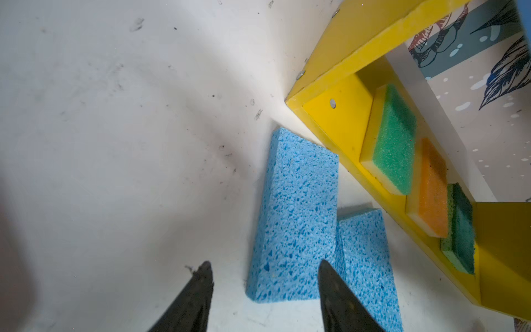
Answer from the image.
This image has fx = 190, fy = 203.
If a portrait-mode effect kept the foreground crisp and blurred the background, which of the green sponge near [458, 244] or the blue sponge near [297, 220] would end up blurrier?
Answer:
the green sponge
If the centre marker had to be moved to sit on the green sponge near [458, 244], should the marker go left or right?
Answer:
right
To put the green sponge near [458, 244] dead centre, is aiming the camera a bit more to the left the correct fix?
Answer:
no
